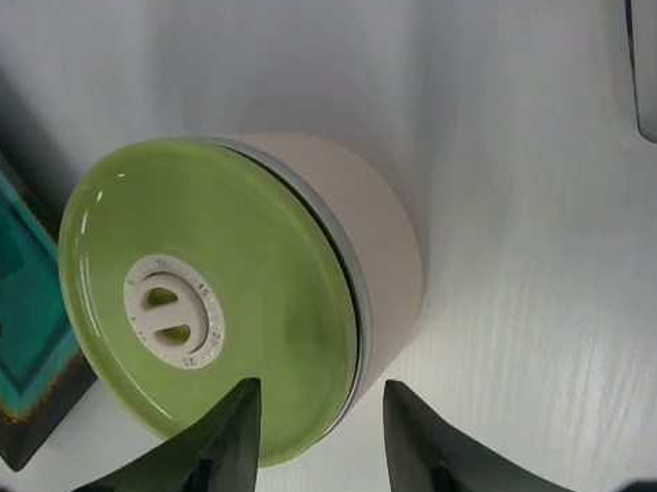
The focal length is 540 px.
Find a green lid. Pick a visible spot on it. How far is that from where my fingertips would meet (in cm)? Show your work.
Where the fingertips would meet: at (321, 391), depth ≈ 14.9 cm
Green lid: at (195, 204), depth ≈ 16.5 cm
Forward = object depth - fingertip depth = 16.5 - 14.9 = 1.6 cm
Right of the fingertips ≈ -3.9 cm
Down from the fingertips ≈ -5.5 cm
Straight-line distance = √(forward² + right² + down²) = √(1.6² + (-3.9)² + (-5.5)²) = 6.9 cm
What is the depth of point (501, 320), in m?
0.205
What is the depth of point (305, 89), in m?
0.212
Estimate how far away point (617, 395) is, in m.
0.193
